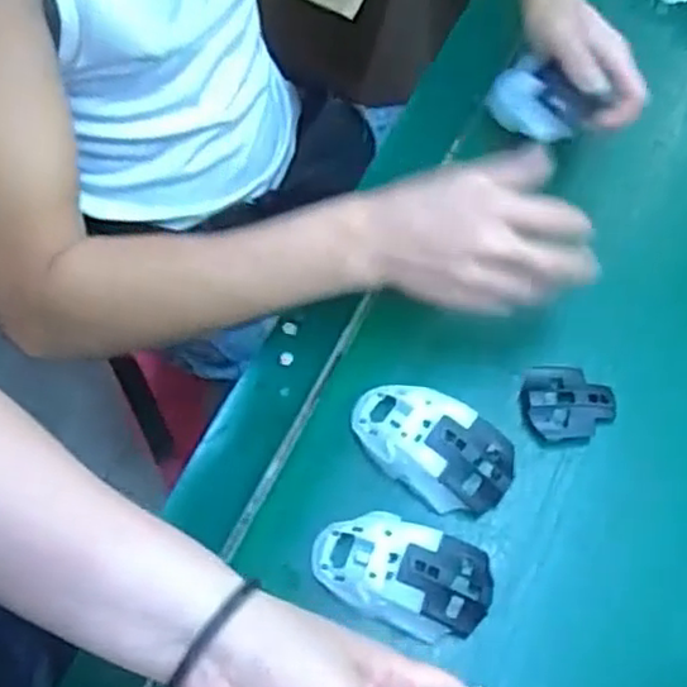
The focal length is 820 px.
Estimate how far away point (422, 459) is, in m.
0.54
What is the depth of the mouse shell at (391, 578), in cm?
52.2
